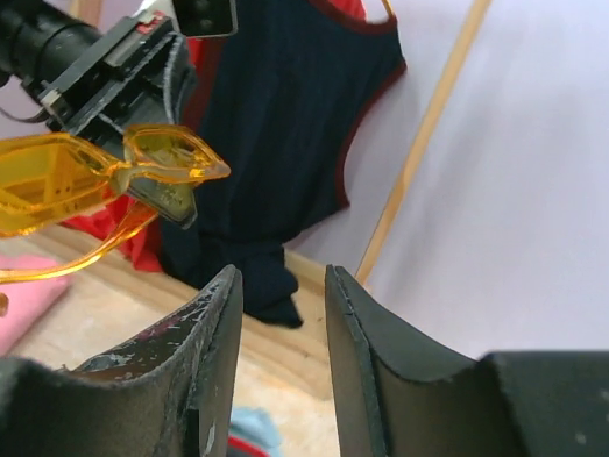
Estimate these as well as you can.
Give me the range from the camera to the spot at pixel column 9, row 190.
17 cm.
Can you tell how far the spot at pixel column 386, row 447 is from the camera?
6 cm.
the spot at pixel column 411, row 202 further than 40 cm from cam
Yep.
Distance of the spot at pixel column 440, row 111 from the lens?
52 cm.
Less than 110 cm from the camera: is that where the spot at pixel column 307, row 165 is?
Yep.
How much further away from here is the spot at pixel column 450, row 233 than the spot at pixel column 379, row 326?
58 cm.
How far from the spot at pixel column 9, row 190 is the spot at pixel column 450, row 233?
60 cm.
Q: distance between the spot at pixel column 411, row 202 and the spot at pixel column 307, row 165?
17 cm.
